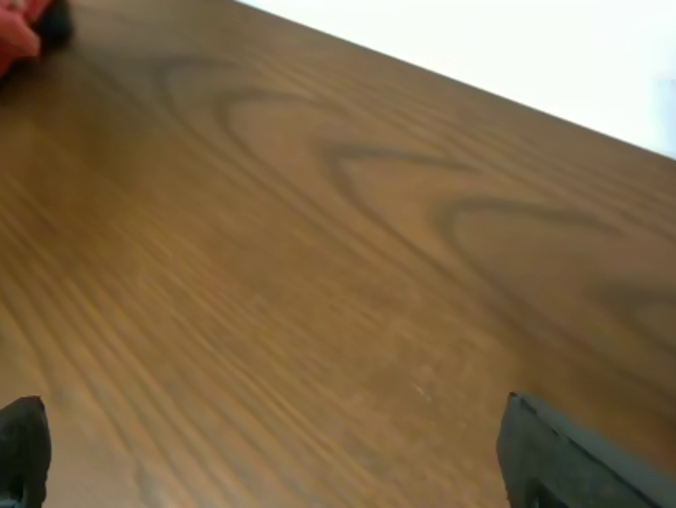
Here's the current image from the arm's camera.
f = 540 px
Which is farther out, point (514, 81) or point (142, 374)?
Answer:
Point (514, 81)
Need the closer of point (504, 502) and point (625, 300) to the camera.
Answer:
Point (504, 502)
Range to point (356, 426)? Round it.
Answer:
About 30 centimetres
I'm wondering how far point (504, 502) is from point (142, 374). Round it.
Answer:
About 21 centimetres
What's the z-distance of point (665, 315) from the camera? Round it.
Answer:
About 31 centimetres
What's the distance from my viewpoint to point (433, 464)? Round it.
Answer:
About 29 centimetres
